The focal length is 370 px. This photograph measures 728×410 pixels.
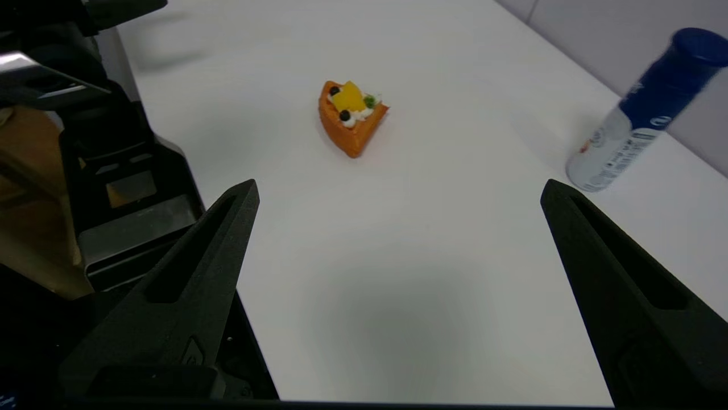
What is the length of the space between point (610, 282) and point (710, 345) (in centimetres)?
2.1

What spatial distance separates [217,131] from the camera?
0.44m

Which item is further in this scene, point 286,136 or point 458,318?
point 286,136

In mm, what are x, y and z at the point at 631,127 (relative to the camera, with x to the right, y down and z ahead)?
(246, -73, 336)

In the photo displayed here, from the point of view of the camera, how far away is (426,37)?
0.60 metres

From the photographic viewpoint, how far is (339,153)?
1.436 feet

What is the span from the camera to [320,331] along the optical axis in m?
0.31

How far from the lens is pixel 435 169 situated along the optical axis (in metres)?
0.43

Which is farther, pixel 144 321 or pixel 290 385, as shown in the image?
pixel 290 385

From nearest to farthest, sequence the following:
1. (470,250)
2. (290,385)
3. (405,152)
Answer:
(290,385) → (470,250) → (405,152)

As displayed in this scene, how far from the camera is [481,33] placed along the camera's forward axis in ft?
2.03

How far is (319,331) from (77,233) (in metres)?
0.33

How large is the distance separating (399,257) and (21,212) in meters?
1.47

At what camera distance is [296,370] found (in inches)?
11.52

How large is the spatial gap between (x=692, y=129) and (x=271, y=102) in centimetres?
55.3

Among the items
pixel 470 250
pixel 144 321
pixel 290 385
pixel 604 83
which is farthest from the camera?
pixel 604 83

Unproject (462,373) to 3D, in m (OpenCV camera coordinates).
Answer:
(0.080, 0.136, 0.300)

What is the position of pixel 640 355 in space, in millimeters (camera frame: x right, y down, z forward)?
(59, 32, 79)

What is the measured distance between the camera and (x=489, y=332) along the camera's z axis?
322 mm

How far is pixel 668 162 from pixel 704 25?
0.16m

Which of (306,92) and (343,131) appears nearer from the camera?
(343,131)

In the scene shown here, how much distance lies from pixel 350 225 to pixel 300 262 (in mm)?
64

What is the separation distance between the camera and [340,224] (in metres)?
0.38
